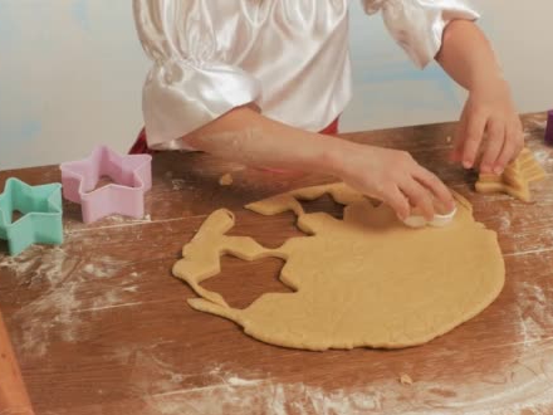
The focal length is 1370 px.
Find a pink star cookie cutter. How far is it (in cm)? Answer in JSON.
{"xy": [112, 193], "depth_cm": 127.7}
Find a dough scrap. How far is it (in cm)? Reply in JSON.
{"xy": [353, 274], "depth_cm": 120.5}
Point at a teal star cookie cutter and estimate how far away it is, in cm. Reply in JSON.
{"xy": [30, 219], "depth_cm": 123.1}
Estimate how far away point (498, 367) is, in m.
1.113
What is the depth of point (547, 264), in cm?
122.7
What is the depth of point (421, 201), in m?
1.232
